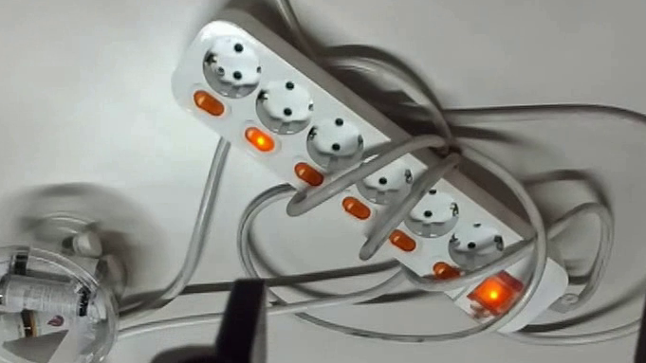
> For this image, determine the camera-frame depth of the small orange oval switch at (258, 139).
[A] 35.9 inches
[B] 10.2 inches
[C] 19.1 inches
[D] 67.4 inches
[C] 19.1 inches
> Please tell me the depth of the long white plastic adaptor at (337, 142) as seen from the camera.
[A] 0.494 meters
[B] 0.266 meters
[A] 0.494 meters
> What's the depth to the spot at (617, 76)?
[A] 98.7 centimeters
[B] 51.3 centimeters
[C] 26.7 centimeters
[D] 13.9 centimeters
[B] 51.3 centimeters
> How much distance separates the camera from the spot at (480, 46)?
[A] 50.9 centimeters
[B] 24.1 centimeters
[A] 50.9 centimeters
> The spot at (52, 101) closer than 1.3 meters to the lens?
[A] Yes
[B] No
[A] Yes
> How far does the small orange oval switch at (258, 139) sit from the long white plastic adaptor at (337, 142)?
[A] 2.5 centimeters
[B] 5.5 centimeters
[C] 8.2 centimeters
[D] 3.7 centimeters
[B] 5.5 centimeters
